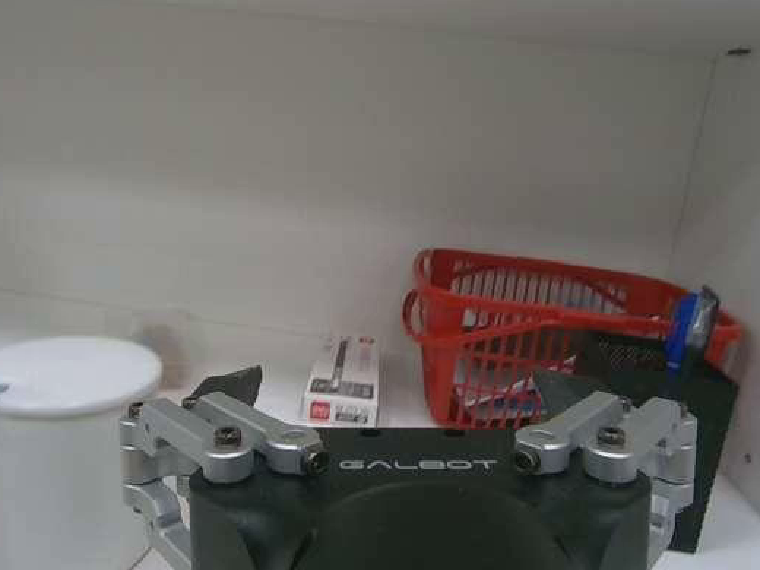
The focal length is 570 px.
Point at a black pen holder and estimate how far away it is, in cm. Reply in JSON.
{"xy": [706, 421], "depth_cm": 32.3}
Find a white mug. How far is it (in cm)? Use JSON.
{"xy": [57, 453], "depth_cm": 24.3}
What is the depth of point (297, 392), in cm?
48.6
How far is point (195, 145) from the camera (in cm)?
59.4
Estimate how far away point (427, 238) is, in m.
0.589
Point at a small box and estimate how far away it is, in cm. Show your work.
Location: (344, 382)
Opposite edges: (307, 382), (379, 382)
Size in pixels = 379 − 307 = 72 px
Actual size ≈ 5.9 cm
Depth = focal length × actual size ÷ size in pixels = 570 × 5.9 ÷ 72 = 46.7 cm
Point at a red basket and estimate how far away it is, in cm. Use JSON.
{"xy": [553, 332], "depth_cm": 40.9}
